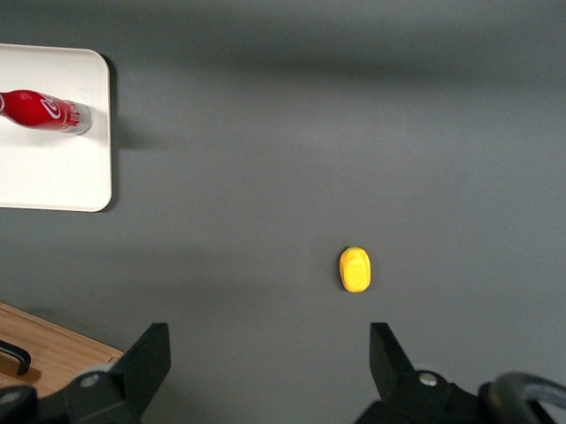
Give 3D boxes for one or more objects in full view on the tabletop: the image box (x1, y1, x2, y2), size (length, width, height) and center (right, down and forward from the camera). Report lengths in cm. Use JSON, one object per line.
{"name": "yellow oval object", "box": [340, 246, 371, 292], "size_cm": [7.1, 4.9, 4.0], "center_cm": [12.4, 9.6, 58.7]}

